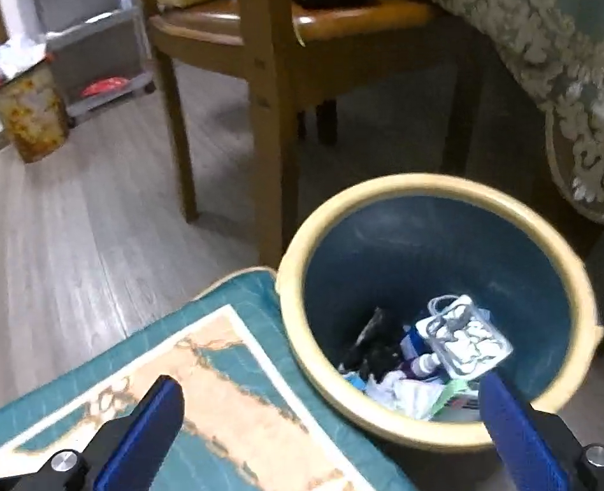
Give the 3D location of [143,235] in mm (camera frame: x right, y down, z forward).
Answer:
(-317, -23, 737)

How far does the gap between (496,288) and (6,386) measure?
774 mm

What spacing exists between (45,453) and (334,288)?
31.0 cm

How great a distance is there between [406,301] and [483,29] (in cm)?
32.6

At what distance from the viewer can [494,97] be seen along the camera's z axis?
1.098 metres

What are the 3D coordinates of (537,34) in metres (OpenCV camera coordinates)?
(0.210, -0.200, 0.274)

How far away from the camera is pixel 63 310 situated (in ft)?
2.040

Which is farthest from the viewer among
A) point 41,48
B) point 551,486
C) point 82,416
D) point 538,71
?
point 41,48

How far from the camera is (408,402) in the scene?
1.211 feet

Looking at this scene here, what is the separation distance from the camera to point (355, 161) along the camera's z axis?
0.850 meters

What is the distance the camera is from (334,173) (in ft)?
2.701

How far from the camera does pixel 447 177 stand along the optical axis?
367 millimetres

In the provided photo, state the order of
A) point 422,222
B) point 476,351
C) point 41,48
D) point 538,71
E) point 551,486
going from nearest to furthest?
point 551,486, point 538,71, point 476,351, point 422,222, point 41,48

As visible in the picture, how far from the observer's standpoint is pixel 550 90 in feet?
0.952

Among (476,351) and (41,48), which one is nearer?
(476,351)

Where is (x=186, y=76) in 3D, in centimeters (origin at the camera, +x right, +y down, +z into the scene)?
(-43.1, -62.6, 131.1)

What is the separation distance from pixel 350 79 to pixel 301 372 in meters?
0.277

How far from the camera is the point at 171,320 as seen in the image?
1.017 feet

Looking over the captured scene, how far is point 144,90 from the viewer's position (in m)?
1.236

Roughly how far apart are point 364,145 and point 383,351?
0.573 meters

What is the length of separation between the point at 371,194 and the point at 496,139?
753mm

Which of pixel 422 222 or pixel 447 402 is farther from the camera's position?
pixel 422 222

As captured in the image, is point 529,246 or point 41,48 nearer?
point 529,246
